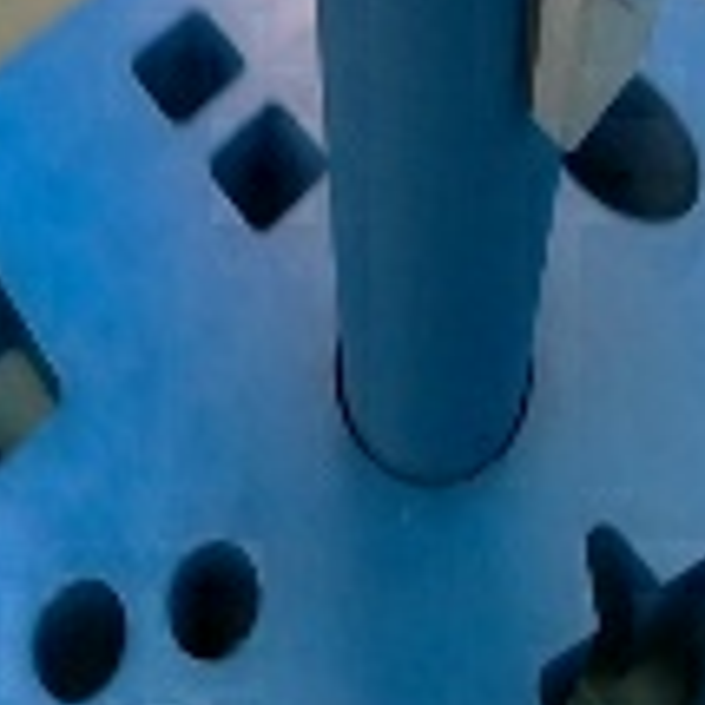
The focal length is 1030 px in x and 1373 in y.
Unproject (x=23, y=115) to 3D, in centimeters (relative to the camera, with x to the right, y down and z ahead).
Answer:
(-8.2, -4.5, 25.6)

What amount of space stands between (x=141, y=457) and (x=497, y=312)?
0.091m

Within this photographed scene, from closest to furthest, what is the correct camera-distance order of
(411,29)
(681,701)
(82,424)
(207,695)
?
(411,29), (207,695), (82,424), (681,701)

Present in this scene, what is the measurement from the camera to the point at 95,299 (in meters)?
0.236

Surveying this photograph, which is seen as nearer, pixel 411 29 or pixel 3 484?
pixel 411 29

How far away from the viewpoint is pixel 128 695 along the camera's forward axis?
20.5 centimetres

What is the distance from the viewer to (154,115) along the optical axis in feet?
0.836

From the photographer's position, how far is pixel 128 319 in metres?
0.234

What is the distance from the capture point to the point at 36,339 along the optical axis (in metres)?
0.234

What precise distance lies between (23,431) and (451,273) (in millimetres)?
162

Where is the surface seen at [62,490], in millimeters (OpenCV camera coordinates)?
(-60, 21, 220)

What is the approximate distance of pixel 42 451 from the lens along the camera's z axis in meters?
0.224

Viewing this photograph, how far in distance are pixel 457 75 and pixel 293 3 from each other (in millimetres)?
150

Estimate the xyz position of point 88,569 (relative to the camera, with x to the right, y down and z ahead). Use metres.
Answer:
(-0.052, 0.032, 0.214)

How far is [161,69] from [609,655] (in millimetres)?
157

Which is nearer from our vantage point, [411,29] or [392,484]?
[411,29]

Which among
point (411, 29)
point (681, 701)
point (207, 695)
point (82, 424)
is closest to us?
point (411, 29)

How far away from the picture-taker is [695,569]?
21.3cm

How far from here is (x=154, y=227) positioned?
0.243 m

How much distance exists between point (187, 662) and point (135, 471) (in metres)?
0.033

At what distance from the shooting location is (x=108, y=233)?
24.2cm

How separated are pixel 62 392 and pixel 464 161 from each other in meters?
0.124
